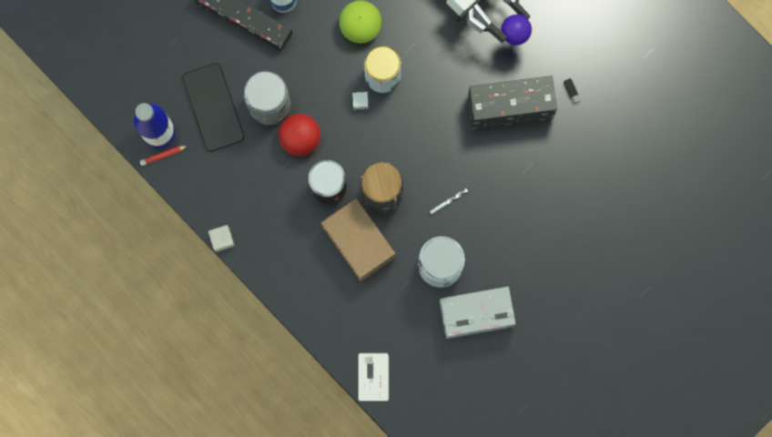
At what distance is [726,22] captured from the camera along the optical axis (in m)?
3.81

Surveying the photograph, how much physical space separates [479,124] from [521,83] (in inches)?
4.44

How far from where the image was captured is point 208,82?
3798 millimetres

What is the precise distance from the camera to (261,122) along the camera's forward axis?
148.71 inches

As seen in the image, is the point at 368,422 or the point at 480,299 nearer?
the point at 480,299

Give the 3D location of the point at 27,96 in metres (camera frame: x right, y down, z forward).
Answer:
(-0.783, -0.266, 4.460)

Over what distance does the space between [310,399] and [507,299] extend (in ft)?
2.72

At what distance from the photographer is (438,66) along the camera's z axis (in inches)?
149.88

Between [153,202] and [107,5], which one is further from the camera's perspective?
[153,202]

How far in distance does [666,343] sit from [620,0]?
0.65 m

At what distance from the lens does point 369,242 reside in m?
3.70

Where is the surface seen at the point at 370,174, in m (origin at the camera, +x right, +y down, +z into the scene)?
(-0.028, -0.079, 3.635)

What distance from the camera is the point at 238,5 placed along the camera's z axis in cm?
378.0

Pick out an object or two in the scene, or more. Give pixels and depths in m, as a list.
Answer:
- card [373, 377]: 3.738 m

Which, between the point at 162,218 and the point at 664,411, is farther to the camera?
the point at 162,218

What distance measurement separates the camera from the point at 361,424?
4.37m

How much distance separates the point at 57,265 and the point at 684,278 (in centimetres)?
142.1

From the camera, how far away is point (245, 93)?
3662 mm
